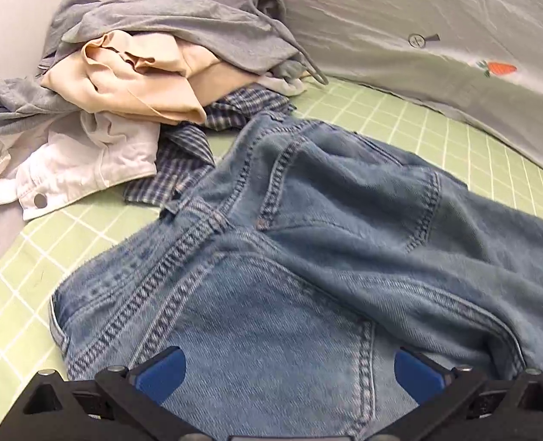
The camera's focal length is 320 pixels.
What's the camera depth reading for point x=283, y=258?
The depth is 0.208 m.
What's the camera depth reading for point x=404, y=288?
The depth is 0.176 m.
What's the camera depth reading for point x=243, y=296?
The depth is 0.196 m.
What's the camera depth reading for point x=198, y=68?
The depth is 0.309 m.
